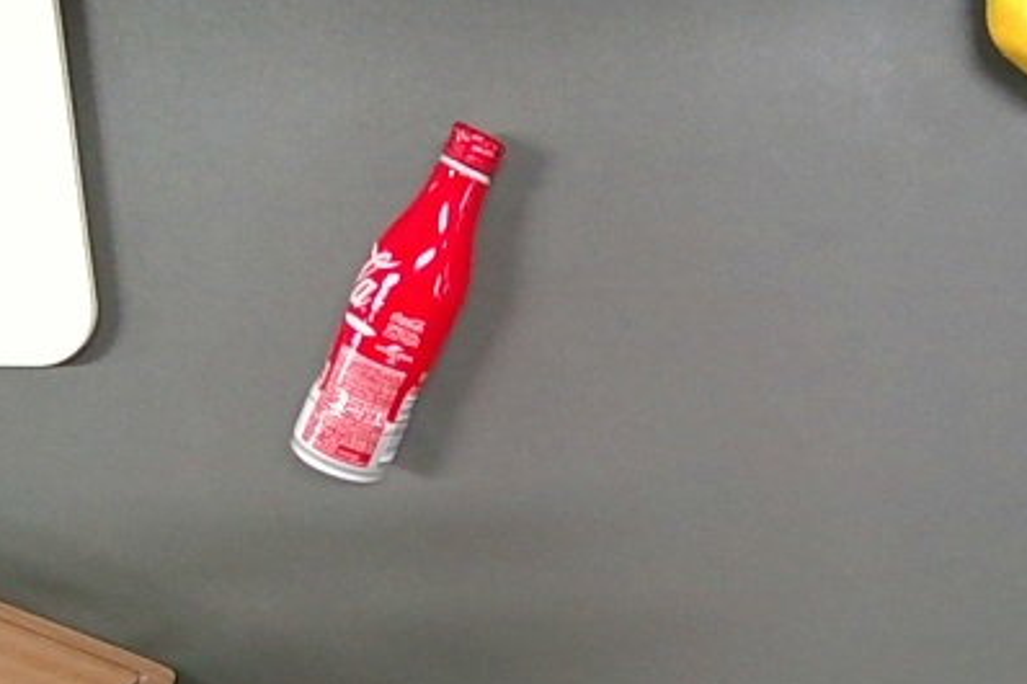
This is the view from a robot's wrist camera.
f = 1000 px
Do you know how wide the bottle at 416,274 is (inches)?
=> ~2.0 inches
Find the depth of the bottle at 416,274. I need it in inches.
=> ~19.0 inches
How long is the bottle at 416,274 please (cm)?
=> ~18.7 centimeters
